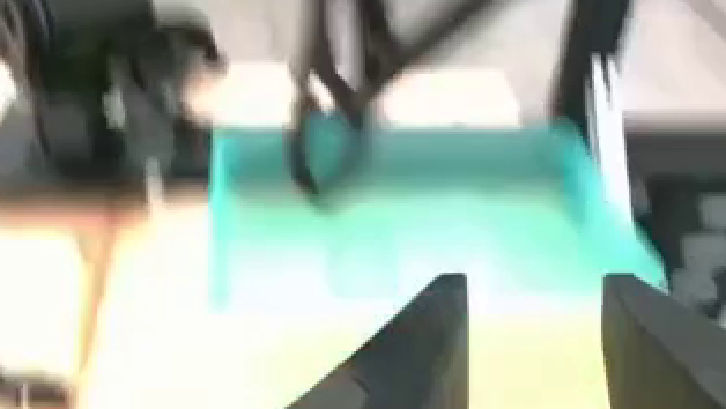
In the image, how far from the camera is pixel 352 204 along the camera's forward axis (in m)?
0.558

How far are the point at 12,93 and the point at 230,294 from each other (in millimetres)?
303

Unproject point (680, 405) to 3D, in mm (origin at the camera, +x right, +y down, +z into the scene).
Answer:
(32, 20, 72)

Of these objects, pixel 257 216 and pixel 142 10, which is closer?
pixel 142 10

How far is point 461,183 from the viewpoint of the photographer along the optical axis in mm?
574

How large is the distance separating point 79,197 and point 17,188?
38 mm

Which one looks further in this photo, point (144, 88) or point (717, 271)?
point (717, 271)

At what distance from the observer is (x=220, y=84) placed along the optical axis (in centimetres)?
68.6

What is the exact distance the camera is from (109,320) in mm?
460

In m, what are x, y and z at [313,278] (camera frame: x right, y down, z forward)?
(-0.030, 0.047, 0.496)

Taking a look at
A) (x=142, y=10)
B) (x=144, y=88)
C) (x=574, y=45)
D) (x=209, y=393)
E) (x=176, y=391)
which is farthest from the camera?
(x=144, y=88)

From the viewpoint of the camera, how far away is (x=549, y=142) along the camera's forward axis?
56.6 centimetres

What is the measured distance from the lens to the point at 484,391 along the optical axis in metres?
0.412

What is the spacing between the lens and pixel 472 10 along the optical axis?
0.497 m

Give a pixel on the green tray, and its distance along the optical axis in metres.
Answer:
(398,211), 0.556 metres

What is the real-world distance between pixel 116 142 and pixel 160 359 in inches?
7.58

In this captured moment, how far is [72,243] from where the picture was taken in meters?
0.516

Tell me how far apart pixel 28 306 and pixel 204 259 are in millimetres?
102
